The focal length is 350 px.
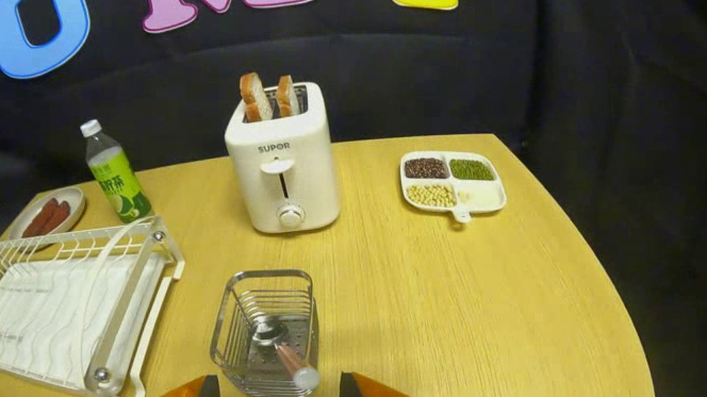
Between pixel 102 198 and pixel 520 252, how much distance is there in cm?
74.9

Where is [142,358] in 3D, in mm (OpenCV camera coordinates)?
(-209, 184, 270)

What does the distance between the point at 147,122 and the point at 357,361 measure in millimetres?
696

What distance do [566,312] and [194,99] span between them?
0.77 metres

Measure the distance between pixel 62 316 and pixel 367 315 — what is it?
405 millimetres

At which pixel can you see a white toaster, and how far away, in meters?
(282,163), 0.384 meters

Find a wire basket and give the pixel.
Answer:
(262,323)

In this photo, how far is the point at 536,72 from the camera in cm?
77.7

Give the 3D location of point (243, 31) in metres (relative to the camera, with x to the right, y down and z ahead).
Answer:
(-0.194, -0.390, 0.597)

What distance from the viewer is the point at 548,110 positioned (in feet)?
2.63

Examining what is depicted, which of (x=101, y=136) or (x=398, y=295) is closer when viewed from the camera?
(x=398, y=295)

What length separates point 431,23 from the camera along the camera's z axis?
2.176ft

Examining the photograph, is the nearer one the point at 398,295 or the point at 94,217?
the point at 398,295

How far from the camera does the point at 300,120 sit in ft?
1.32

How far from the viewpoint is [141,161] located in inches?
28.09

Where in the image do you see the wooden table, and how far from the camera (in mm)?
(494, 324), 320 mm

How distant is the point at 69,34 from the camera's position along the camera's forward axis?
479 millimetres

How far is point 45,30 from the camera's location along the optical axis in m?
0.45

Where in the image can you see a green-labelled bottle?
[115, 175]

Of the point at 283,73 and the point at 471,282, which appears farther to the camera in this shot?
the point at 283,73

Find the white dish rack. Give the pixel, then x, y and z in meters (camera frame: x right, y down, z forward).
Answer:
[59, 308], at (-0.401, 0.165, 0.331)

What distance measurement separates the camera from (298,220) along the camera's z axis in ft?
1.42
